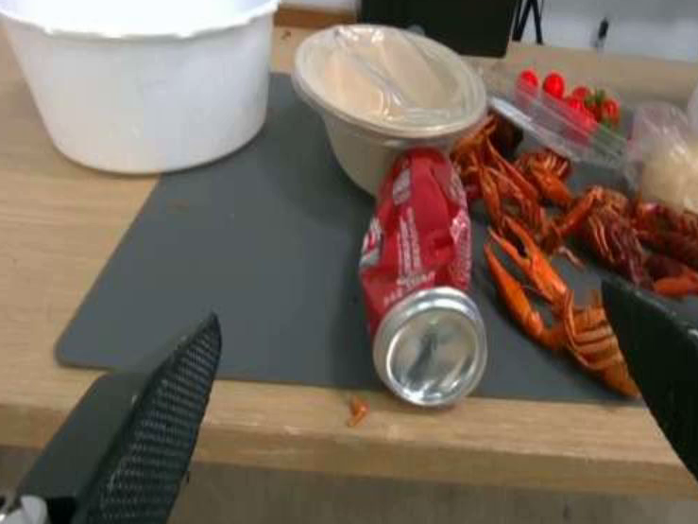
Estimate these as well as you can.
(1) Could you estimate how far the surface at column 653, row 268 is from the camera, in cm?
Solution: 31 centimetres
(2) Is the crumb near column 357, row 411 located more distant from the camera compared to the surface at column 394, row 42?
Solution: no
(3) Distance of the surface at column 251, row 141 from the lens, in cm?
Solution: 43 centimetres
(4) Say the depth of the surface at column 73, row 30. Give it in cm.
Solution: 31 centimetres
